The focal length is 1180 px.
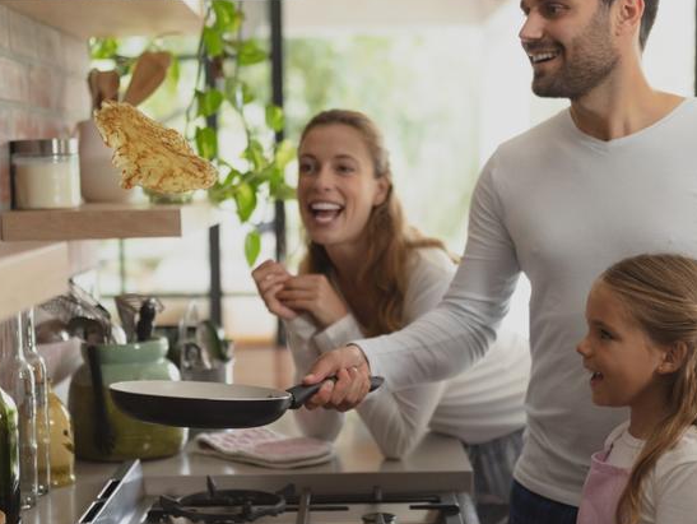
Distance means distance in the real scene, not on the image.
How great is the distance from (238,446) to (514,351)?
0.69 m

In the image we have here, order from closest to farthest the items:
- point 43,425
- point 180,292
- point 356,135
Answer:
1. point 43,425
2. point 356,135
3. point 180,292

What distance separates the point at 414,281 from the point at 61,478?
0.78 meters

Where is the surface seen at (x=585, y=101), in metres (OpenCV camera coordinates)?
(0.35, -0.24, 1.75)

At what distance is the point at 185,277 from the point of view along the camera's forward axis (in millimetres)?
10630

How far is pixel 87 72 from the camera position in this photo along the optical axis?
266cm

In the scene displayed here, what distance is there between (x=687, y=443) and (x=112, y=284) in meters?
8.17

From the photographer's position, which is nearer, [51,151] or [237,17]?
[51,151]

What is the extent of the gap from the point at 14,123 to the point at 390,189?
0.80m

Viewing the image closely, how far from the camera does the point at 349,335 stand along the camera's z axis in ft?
7.34

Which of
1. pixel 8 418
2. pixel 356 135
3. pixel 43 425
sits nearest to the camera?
pixel 8 418

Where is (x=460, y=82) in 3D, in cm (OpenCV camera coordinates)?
(123, -196, 1286)

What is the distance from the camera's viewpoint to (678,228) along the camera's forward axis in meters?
1.69

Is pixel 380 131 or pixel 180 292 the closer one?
pixel 380 131

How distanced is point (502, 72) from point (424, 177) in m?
7.40

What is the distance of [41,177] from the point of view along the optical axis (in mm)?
1981

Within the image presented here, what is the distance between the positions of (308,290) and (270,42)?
3.72 meters

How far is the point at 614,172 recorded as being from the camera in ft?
5.76

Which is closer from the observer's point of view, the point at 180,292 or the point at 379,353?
the point at 379,353

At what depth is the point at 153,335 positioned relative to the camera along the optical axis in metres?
2.27

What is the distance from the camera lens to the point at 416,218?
12.8 m

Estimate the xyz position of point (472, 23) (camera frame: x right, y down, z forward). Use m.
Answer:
(0.75, -1.44, 7.12)

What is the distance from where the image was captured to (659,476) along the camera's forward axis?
1504 millimetres
